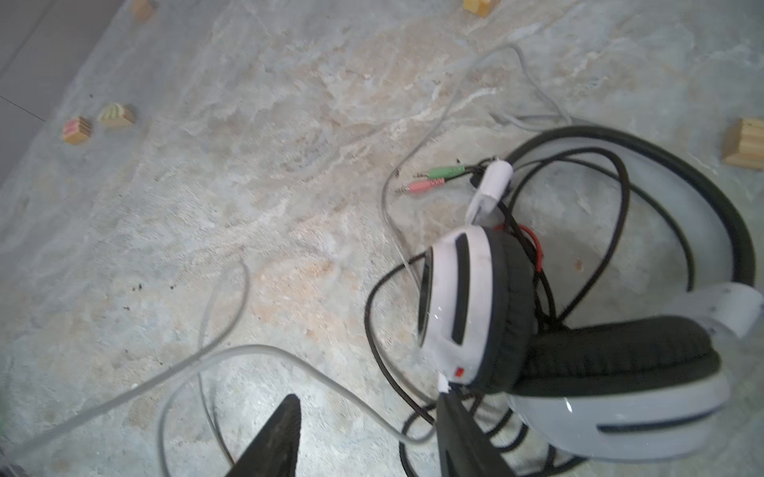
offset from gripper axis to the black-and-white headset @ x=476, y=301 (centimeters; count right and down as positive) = [5.8, -0.5]
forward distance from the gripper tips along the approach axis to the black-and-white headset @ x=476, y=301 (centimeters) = 5.3
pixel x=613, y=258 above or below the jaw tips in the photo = above
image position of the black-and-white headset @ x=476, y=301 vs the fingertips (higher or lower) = higher
